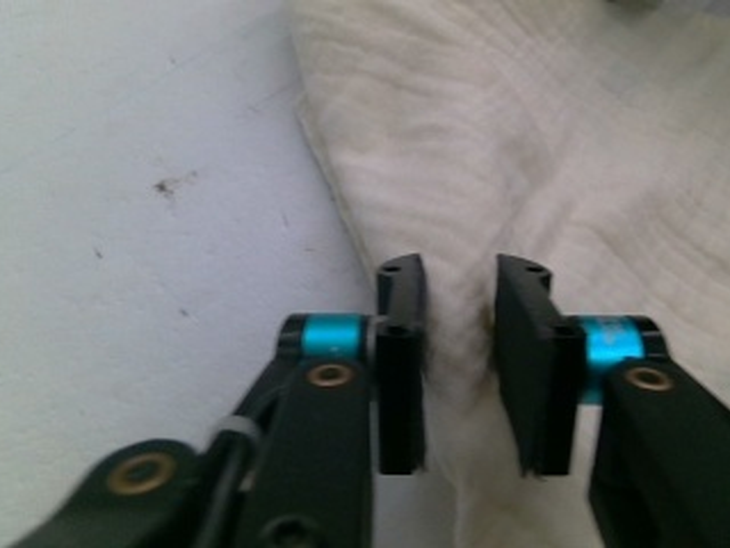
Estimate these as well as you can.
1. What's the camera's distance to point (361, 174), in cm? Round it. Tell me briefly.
From where the picture was taken, point (361, 174) is about 15 centimeters away.
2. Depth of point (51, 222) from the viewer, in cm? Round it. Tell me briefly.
The estimated depth of point (51, 222) from the camera is 15 centimeters.
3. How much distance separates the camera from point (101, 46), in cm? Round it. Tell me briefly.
Seen from the camera, point (101, 46) lies at a depth of 19 centimeters.
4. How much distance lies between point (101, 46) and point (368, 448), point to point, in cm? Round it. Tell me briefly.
As the crow flies, point (101, 46) to point (368, 448) is 19 centimeters.
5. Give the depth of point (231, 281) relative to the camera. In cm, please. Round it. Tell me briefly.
Point (231, 281) lies at roughly 14 centimeters from the camera.
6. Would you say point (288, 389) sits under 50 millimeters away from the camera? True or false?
False
